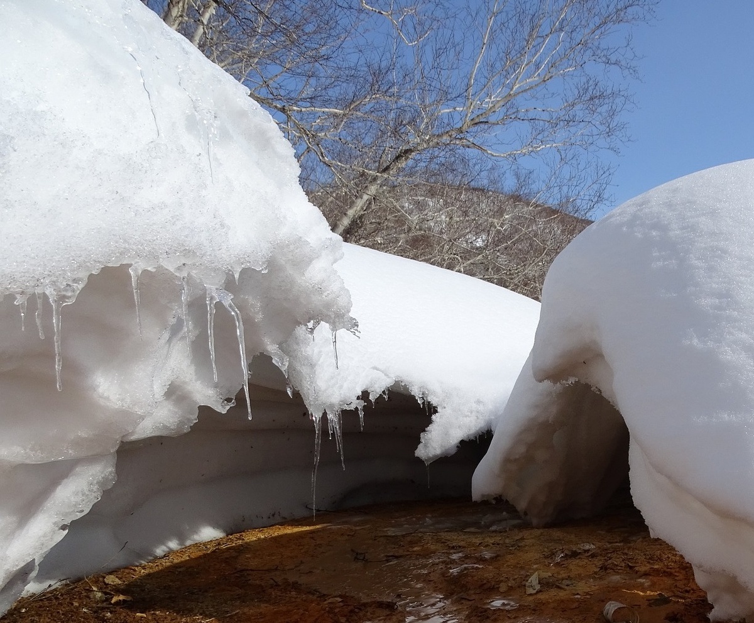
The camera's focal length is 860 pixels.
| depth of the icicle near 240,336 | 179 cm |
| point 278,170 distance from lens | 191 cm |
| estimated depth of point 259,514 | 263 cm |
